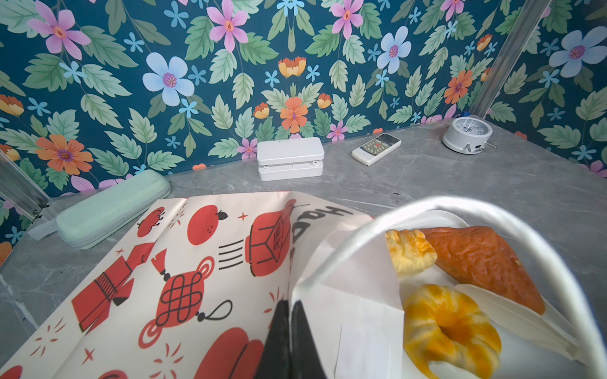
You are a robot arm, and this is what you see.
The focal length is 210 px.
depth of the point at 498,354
Approx. 20.4cm

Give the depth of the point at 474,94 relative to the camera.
Approx. 64.3cm

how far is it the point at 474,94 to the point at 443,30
Approx. 25.2cm

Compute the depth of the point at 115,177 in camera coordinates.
Approx. 49.2cm

